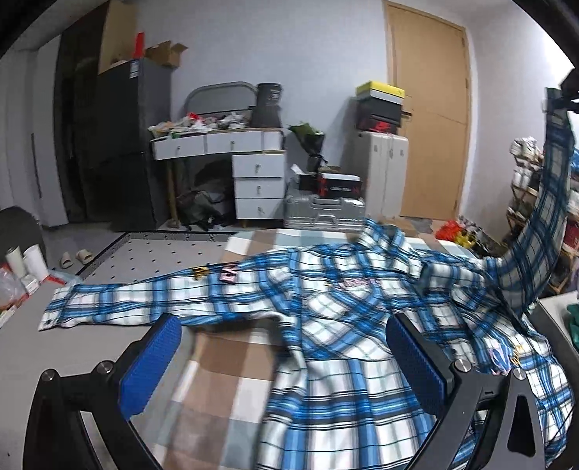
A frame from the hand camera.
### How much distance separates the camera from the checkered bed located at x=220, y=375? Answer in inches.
9.8 in

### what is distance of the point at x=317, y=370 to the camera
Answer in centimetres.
25.8 cm

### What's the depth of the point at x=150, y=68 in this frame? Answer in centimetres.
119.5 cm

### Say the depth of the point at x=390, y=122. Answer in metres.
1.367 m

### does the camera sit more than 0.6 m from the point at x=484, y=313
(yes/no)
no

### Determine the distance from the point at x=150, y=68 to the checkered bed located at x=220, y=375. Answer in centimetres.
190.7 cm

